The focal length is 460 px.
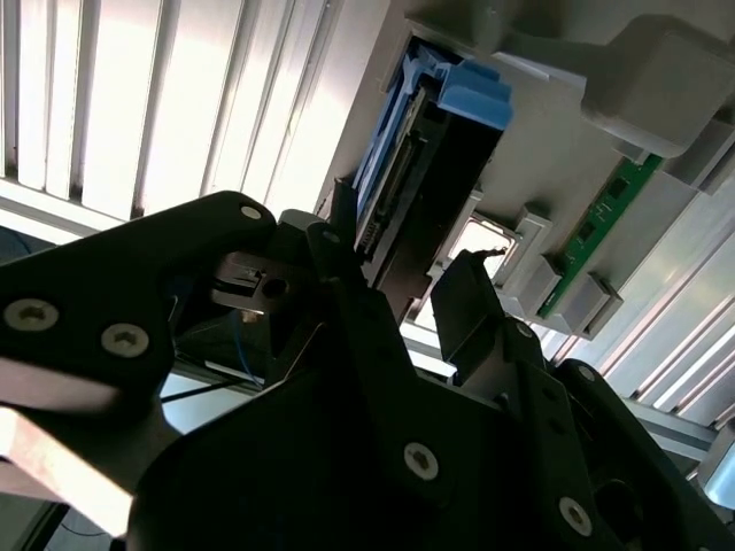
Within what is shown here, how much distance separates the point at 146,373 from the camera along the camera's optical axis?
6.3 centimetres

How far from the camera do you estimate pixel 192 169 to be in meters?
0.28

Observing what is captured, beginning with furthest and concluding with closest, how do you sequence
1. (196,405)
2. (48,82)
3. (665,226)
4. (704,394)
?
(196,405), (704,394), (665,226), (48,82)

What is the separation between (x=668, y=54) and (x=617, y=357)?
282 mm

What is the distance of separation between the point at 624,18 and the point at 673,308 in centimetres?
19.6

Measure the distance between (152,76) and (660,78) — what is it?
0.812ft

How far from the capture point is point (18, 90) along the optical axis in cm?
26.0

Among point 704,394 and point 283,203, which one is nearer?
point 283,203

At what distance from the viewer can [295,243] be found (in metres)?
0.11

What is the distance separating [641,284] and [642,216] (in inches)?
2.10

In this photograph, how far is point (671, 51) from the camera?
0.362ft

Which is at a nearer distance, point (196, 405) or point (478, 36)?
point (478, 36)

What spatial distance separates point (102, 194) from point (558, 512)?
312 millimetres

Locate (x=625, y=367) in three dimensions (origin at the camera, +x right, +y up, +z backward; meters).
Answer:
(0.198, -0.072, -0.344)

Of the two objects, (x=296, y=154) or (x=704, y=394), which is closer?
(x=296, y=154)

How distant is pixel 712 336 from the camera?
32.7 cm

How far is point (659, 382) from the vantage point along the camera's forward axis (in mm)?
351

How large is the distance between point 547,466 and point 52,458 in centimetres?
7.3

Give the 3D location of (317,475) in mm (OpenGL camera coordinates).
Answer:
(-7, -28, -63)

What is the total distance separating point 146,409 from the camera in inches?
2.59

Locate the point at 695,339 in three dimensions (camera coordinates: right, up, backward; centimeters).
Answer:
(24.1, -4.8, -32.9)

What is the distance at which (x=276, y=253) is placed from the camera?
0.11m

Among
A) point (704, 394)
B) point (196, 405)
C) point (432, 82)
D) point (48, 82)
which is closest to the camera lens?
point (432, 82)
